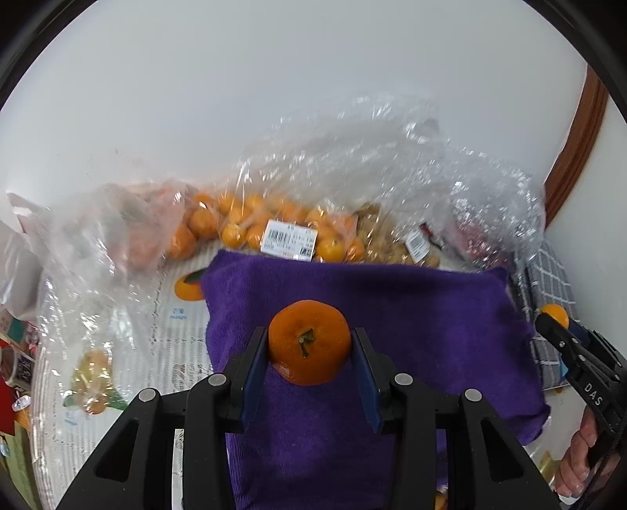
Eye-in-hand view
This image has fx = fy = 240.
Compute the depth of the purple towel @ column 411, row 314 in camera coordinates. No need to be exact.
roughly 24 cm
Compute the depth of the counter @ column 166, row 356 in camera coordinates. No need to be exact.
roughly 18 cm
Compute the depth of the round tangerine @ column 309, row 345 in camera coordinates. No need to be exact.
roughly 10 cm
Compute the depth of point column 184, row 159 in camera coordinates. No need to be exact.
roughly 26 cm
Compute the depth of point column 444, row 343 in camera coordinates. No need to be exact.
roughly 22 cm
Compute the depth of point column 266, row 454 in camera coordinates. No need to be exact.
roughly 13 cm
